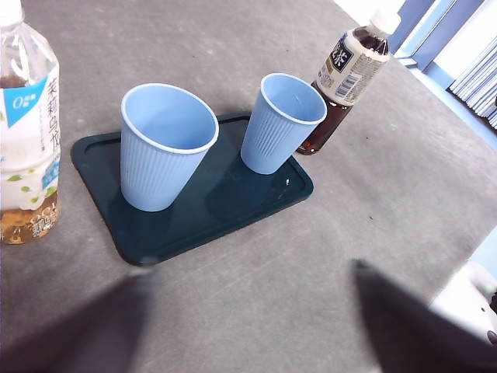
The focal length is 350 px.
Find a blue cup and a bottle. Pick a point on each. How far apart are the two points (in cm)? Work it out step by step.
Blue cup: at (169, 131), depth ≈ 35.0 cm
Bottle: at (29, 130), depth ≈ 19.5 cm
Offset in the image plane ≈ 4.6 cm
Depth offset = 35.0 − 19.5 = 15.5 cm
Total distance = √(offset in the image plane² + depth offset²) = √(4.6² + 15.5²) = 16.2 cm
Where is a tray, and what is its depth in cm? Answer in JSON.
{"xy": [225, 197], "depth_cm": 41.2}
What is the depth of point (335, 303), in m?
0.390
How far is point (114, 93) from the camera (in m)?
0.446
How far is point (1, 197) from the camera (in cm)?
22.7
